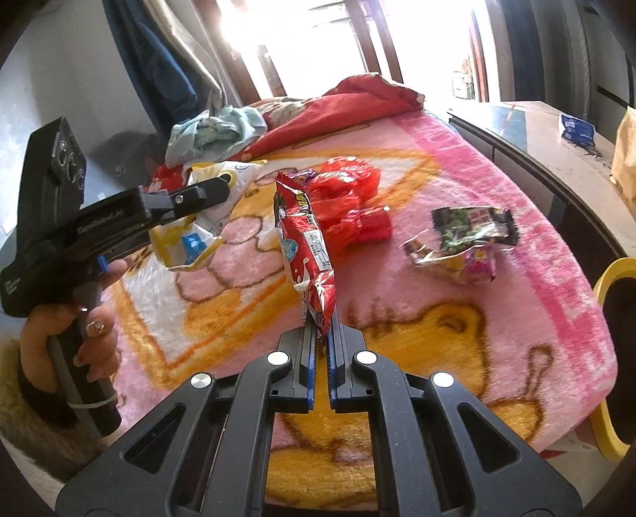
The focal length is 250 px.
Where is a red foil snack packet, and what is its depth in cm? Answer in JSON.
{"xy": [304, 243], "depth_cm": 12.5}
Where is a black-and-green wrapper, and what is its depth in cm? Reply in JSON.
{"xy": [473, 227], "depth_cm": 18.3}
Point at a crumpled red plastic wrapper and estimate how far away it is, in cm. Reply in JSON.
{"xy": [350, 199], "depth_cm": 20.4}
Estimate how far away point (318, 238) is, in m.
0.130
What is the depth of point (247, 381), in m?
0.066
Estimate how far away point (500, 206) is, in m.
0.203
